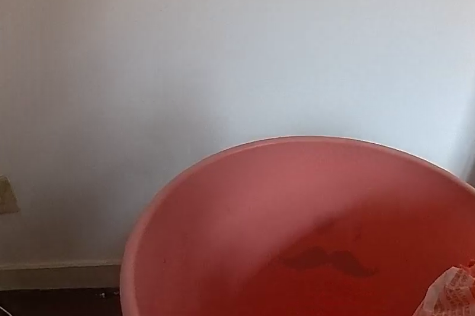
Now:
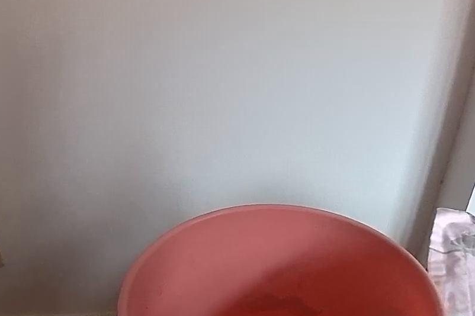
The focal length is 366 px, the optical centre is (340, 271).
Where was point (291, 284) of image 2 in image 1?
[345, 236]
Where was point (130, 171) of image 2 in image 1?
[159, 106]
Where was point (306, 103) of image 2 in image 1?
[361, 39]
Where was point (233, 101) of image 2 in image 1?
[279, 31]
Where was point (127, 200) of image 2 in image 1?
[154, 137]
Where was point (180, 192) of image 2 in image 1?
[214, 129]
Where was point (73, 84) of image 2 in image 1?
[97, 14]
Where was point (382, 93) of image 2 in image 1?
[445, 35]
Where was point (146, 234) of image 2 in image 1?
[175, 174]
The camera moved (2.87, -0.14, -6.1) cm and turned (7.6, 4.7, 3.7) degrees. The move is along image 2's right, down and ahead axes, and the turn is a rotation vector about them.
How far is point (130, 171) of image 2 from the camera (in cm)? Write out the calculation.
In image 1: (159, 106)
Lens distortion: too large to triangulate
Depth by eye ~ 55.6 cm
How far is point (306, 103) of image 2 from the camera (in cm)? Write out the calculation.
In image 1: (361, 39)
Lens distortion: too large to triangulate
Depth by eye ~ 58.6 cm
